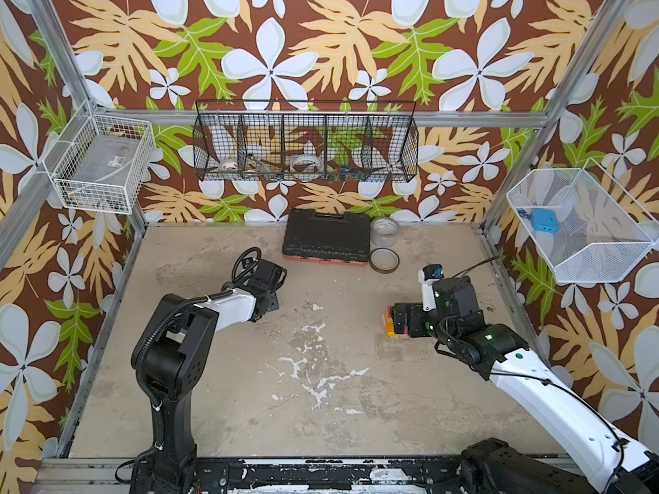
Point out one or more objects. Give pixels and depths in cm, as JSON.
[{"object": "black tool case", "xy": [344, 238], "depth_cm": 113.7}, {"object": "blue object in basket", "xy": [541, 219], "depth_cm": 87.5}, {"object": "brown tape roll", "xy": [382, 260], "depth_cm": 112.3}, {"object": "clear glass jar", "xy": [384, 231], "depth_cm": 120.7}]
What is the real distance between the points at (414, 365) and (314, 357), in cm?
25.6
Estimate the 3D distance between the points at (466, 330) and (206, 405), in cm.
61.4
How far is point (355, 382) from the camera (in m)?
0.894
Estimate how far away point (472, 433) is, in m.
0.822
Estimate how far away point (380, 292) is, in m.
1.066
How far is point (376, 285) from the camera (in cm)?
107.3
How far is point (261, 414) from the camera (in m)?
0.843
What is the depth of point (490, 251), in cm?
121.9
